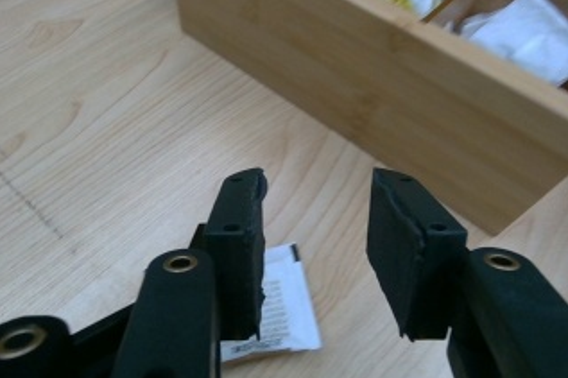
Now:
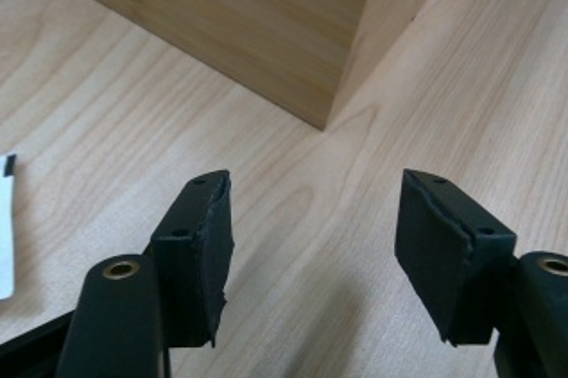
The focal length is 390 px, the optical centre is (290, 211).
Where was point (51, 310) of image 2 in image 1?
[332, 358]
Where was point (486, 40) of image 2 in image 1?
out of view
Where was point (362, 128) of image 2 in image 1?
[523, 235]
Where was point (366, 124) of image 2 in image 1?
[525, 232]
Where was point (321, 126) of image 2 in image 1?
[495, 233]
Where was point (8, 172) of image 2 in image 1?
[296, 259]
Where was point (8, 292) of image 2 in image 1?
[317, 344]
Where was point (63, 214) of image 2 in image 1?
[327, 288]
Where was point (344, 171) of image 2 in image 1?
hidden
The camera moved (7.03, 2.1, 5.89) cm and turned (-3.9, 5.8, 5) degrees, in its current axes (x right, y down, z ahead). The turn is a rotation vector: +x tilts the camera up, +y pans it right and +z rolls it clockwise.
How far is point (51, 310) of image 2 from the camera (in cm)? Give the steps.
Match in image 1: (332, 358)
Lens distortion: small
Corrected for the turn = (332, 358) rotated by (3.9, -5.8, -5) degrees = (303, 325)
Shift in x = 303 - 51 = 252 px
Pixels from centre = 303 - 290 = 13 px
Depth = (focal length * move right - pixels from centre * move ahead) / shift = (390 * 7.03 - 13 * 5.89) / 252 = (2741.7 - 76.57) / 252 = 2665.13 / 252 = 10.6 cm
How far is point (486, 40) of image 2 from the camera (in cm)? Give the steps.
Match in image 1: out of view, so can't triangulate
Estimated depth ~ 18.6 cm
